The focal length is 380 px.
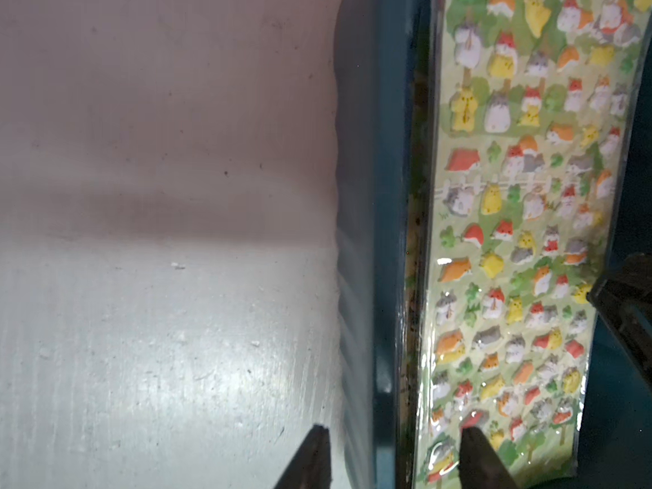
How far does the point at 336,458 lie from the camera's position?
174 millimetres

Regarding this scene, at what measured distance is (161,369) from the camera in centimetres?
13.9

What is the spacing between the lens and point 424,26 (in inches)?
4.11

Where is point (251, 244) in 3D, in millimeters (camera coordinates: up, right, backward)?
(0, -24, -136)

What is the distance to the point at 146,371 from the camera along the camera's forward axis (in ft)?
0.452

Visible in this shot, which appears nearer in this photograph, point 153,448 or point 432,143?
point 432,143

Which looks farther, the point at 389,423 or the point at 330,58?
the point at 330,58

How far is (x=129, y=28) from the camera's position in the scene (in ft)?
0.363

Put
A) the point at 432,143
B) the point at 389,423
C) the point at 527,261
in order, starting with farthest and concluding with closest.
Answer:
the point at 527,261 → the point at 432,143 → the point at 389,423

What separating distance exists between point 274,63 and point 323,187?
0.040 metres

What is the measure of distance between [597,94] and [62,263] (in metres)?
0.182

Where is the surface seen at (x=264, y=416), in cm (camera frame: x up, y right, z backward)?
(-6.3, -2.2, -15.6)

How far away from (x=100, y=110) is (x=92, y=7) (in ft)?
0.078

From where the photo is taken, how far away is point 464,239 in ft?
0.405

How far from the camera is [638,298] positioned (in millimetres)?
130

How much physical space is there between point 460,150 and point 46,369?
0.139m

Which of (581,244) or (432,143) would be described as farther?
(581,244)

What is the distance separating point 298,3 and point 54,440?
0.487ft

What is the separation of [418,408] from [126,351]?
0.100 meters

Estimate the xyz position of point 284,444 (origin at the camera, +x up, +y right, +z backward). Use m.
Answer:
(-0.077, -0.015, -0.163)

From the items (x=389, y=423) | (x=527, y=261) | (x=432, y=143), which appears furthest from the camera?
(x=527, y=261)

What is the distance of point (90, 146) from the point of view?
0.116 meters

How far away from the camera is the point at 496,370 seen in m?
0.147
